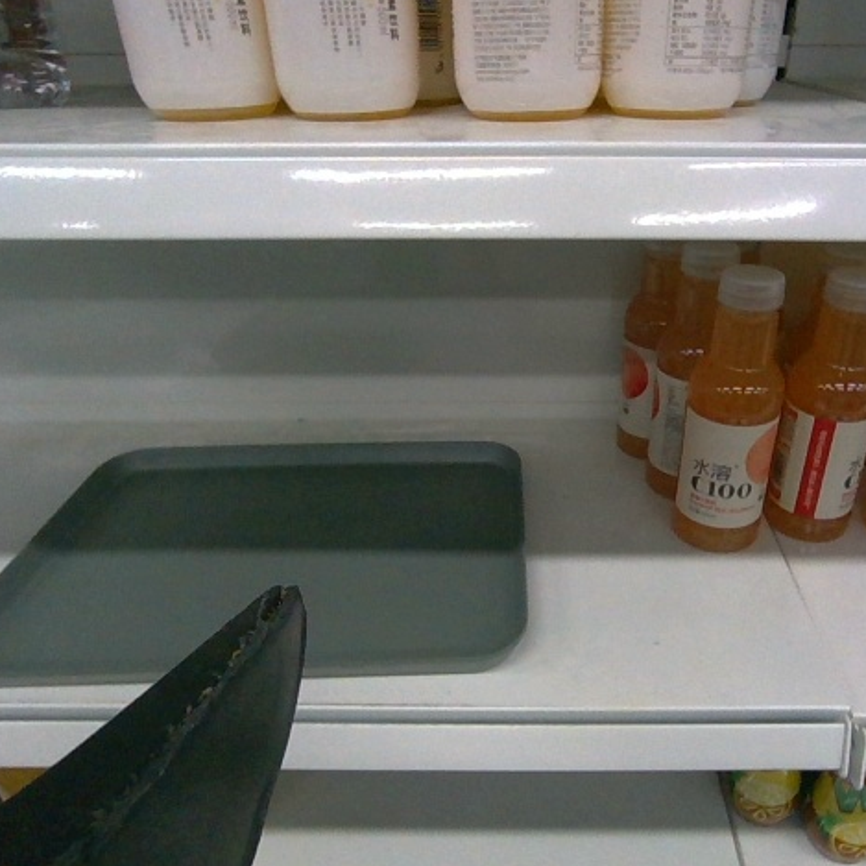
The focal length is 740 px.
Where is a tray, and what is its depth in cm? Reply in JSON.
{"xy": [431, 580], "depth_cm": 49.0}
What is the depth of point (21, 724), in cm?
40.2
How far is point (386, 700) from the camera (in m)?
0.407
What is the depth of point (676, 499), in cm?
53.5
